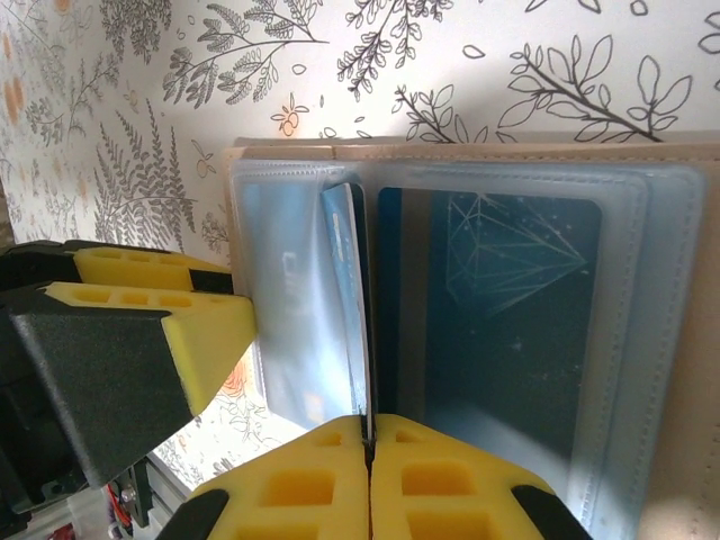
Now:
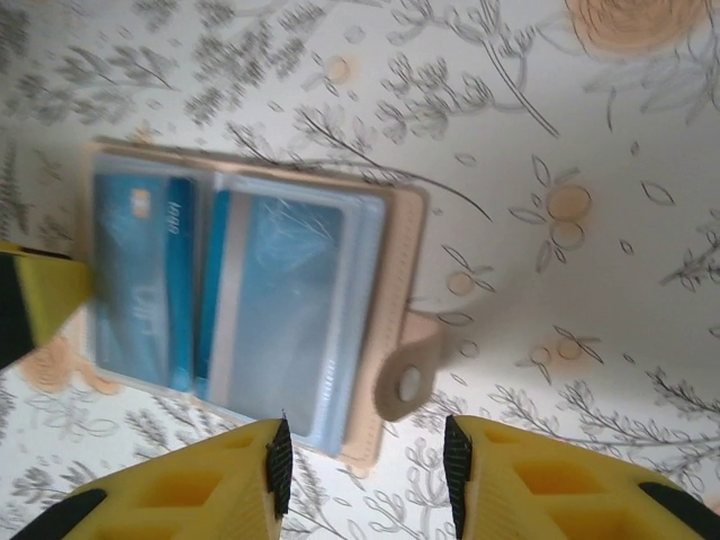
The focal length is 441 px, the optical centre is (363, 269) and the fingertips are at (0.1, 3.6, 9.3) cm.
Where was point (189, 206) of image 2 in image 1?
[347, 221]
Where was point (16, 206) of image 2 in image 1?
[182, 200]
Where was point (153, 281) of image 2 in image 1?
[321, 323]
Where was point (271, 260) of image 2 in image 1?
[470, 294]
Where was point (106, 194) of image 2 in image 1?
[254, 208]
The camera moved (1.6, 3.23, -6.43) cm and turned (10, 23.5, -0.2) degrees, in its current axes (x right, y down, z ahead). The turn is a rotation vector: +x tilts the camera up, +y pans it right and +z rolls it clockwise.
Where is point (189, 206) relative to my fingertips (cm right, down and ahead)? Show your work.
In image 1: (347, 221)
Lens distortion: small
Without the rotation = (347, 221) rotated by (-10, -23.5, 0.2) degrees = (152, 298)
Disparity in y = 298 - 206 = 92 px
Pixels from centre = 298 - 269 = 29 px
Depth = (focal length * move down - pixels from centre * move ahead) / disparity = (441 * 3.23 - 29 * (-6.43)) / 92 = (1424.43 - (-186.47)) / 92 = 1610.9 / 92 = 17.5 cm
Right of the camera = (x - centre x) * depth / focal length = (189 - 363) * 17.5 / 441 = -6.9 cm
Down from the camera = (y - centre y) * depth / focal length = (206 - 269) * 17.5 / 441 = -2.5 cm
Offset = (right, down, depth) - fingertips = (-6.9, -2.5, 17.5) - (0.1, 3.6, 9.3) = (-7.0, -6.1, 8.2) cm
Between the fingers? no
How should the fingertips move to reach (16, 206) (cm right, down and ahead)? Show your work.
In image 1: (182, 200)
Lens distortion: small
Without the rotation = (182, 200) rotated by (-10, -23.5, 0.2) degrees = (-85, 268)
Disparity in x = -85 - 16 = -101 px
Pixels from centre = -85 - 363 = -448 px
Depth = (focal length * move right - pixels from centre * move ahead) / disparity = (441 * 1.6 - (-448) * (-6.43)) / (-101) = (705.6 - 2880.64) / (-101) = -2175.04 / (-101) = 21.5 cm
Right of the camera ~ -17.2 cm
Down from the camera ~ -3.1 cm
Offset = (right, down, depth) - fingertips = (-17.2, -3.1, 21.5) - (0.1, 3.6, 9.3) = (-17.3, -6.7, 12.2) cm
Between the fingers? no
